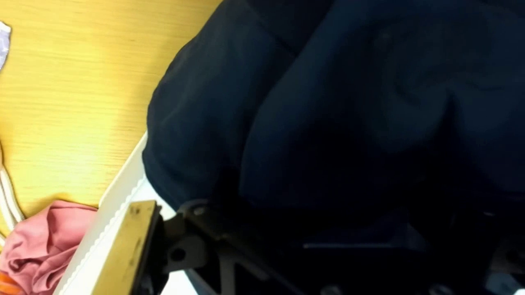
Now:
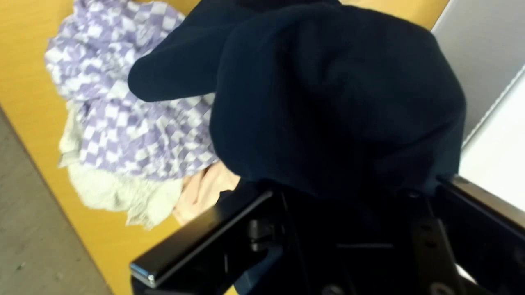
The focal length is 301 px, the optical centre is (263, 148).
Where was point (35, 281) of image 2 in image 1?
out of view
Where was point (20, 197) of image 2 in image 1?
out of view
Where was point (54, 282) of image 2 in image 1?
out of view
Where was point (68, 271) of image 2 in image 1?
out of view
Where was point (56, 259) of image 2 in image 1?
out of view
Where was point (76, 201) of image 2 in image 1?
out of view
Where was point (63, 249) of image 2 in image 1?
out of view
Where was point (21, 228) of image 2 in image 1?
out of view
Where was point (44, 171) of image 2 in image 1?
out of view
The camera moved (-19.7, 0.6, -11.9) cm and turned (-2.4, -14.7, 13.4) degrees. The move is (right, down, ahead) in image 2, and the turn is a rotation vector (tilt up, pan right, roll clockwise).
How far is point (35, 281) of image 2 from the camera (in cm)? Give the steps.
In image 1: out of view, so can't triangulate
Estimated depth ≈ 46.7 cm
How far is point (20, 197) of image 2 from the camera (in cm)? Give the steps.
In image 1: out of view, so can't triangulate
Estimated depth ≈ 46.5 cm
